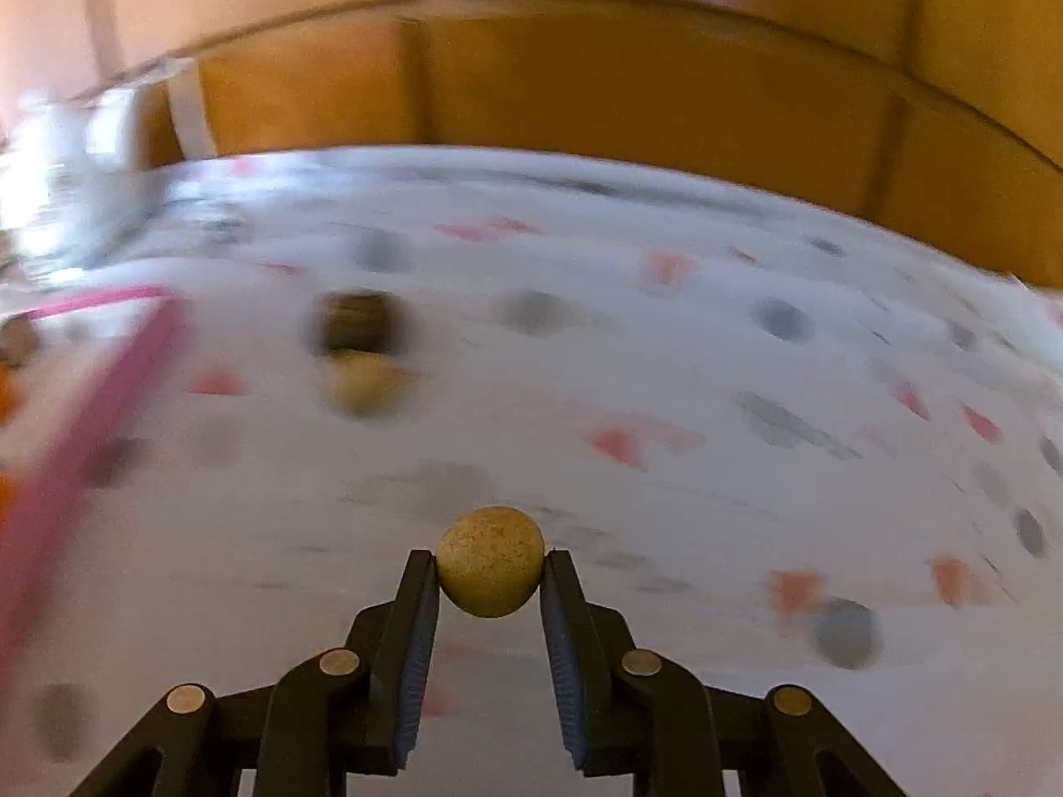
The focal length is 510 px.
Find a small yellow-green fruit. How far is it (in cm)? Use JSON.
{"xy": [492, 551], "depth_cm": 11.3}
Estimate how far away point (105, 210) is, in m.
0.334
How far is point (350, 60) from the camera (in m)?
0.334
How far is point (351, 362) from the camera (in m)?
0.206
